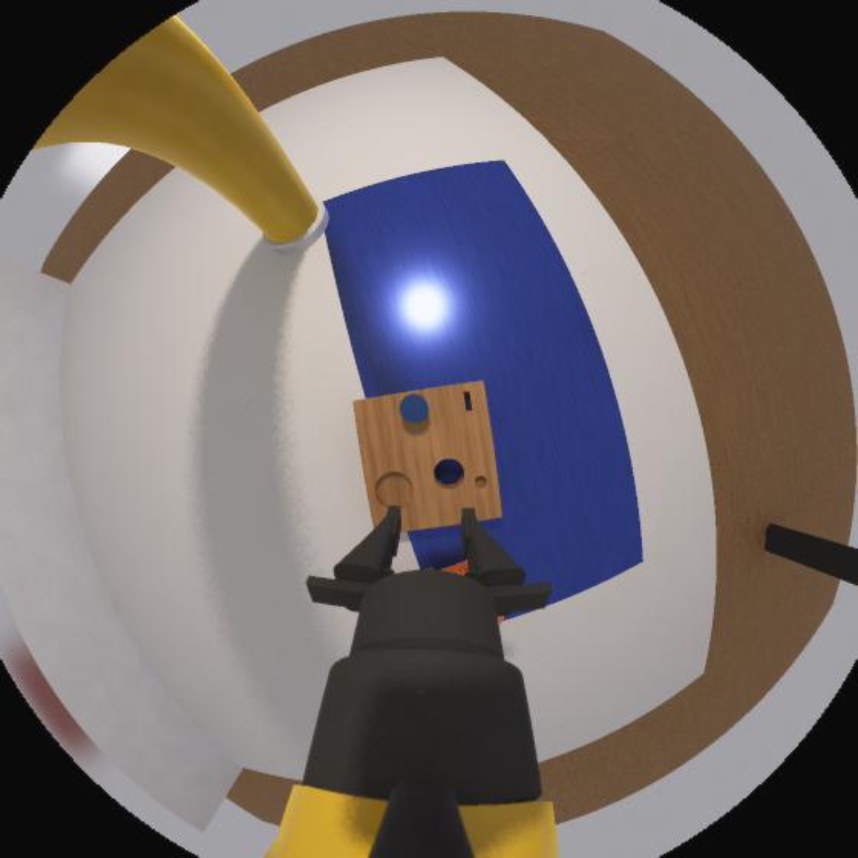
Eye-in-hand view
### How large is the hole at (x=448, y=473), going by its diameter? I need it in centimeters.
2.9

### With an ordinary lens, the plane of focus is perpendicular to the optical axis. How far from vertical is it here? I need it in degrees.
88

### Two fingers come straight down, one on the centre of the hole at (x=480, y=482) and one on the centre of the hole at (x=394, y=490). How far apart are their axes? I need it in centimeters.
8.3

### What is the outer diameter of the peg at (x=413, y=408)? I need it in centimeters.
2.5

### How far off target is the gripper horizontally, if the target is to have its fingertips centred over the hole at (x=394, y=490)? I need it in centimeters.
3.8

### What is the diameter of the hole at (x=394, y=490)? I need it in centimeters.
3.7

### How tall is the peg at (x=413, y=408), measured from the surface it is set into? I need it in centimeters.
1.7

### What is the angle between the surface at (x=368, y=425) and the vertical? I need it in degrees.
90

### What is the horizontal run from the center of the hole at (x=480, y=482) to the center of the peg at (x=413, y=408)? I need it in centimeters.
9.2

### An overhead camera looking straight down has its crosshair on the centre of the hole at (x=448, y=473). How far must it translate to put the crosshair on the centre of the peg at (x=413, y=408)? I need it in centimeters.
6.8

